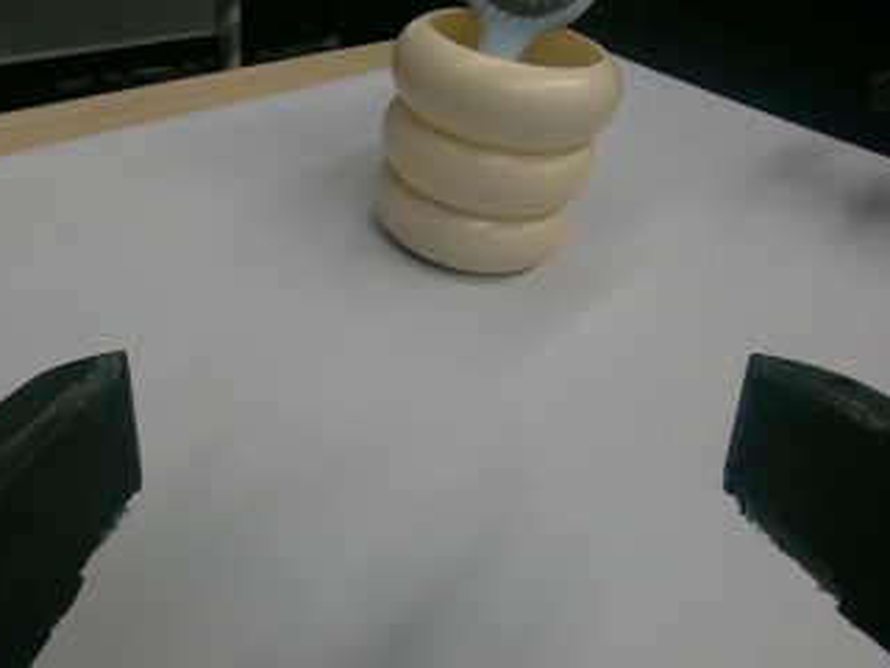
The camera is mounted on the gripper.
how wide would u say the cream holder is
3.7 inches

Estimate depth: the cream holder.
9.5 inches

